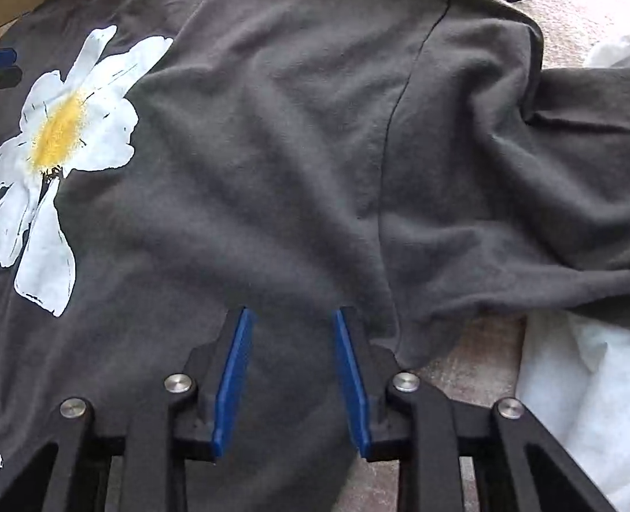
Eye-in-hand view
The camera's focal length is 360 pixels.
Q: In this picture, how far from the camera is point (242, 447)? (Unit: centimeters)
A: 10.9 centimeters
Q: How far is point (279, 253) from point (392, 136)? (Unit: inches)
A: 2.4 inches
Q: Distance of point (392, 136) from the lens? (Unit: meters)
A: 0.123 meters
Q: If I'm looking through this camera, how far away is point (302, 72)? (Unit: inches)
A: 5.6 inches
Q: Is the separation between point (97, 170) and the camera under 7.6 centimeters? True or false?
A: false
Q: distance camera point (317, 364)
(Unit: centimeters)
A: 11.7 centimeters
